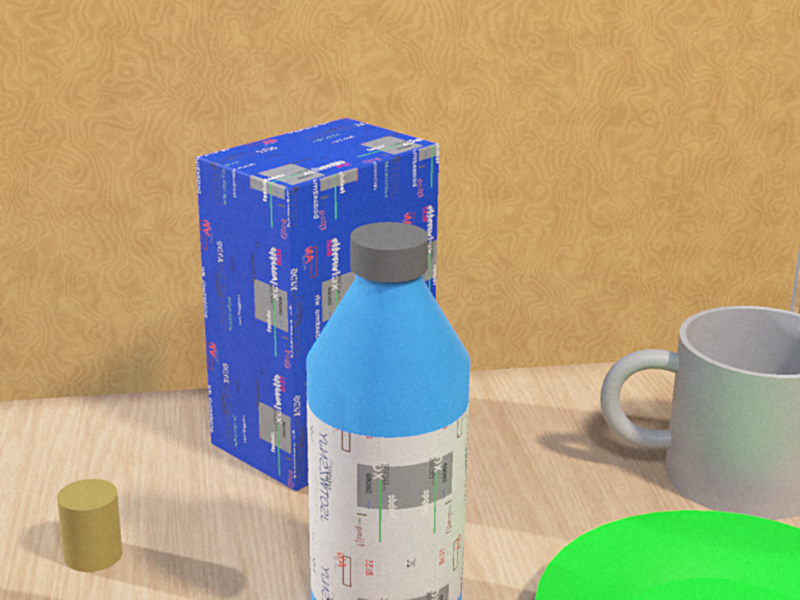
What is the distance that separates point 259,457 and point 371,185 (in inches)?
6.02

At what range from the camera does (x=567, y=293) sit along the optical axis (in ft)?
3.044

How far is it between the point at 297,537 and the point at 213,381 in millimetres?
104

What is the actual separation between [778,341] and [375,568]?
27.5 centimetres

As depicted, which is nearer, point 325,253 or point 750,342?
point 325,253

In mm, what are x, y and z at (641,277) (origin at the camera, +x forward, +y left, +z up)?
(932, -171, 16)

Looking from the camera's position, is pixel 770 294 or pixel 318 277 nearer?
pixel 318 277

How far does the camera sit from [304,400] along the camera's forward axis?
64.3 cm

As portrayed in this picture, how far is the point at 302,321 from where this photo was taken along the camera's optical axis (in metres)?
0.626

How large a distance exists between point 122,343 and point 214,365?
0.230m

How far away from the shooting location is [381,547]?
52.2 cm

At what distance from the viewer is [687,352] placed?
63.9 centimetres

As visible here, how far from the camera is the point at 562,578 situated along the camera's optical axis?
570mm

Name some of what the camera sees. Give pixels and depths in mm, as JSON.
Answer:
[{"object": "bottle", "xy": [387, 431], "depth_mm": 501}, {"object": "cylinder", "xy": [90, 525], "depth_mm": 586}]

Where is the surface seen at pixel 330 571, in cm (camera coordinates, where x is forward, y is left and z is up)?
(53.8, 2.8, -11.1)

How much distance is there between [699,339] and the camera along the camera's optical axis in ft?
2.230

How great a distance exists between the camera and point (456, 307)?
3.012 feet
